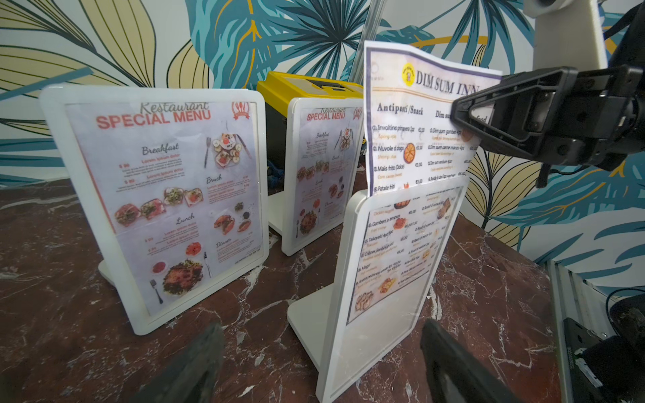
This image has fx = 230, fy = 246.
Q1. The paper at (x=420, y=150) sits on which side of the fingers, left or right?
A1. right

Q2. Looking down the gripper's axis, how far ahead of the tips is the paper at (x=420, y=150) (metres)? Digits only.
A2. 0.10

